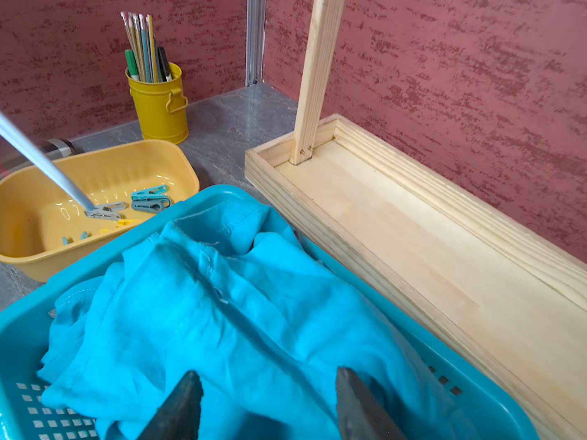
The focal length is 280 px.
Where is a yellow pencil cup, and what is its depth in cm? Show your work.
Location: (161, 102)
Edges: (136, 111), (188, 100)
Span in pixels = sqrt((188 - 136)**2 + (111 - 100)**2) = 53 px
Actual span ~ 9.4 cm
Depth = focal length * actual span / span in pixels = 280 * 9.4 / 53 = 49.7 cm
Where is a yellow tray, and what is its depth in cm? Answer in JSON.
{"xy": [34, 214], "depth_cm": 40.7}
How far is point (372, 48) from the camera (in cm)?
52.8
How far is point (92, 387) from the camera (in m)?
0.161
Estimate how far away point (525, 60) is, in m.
0.377
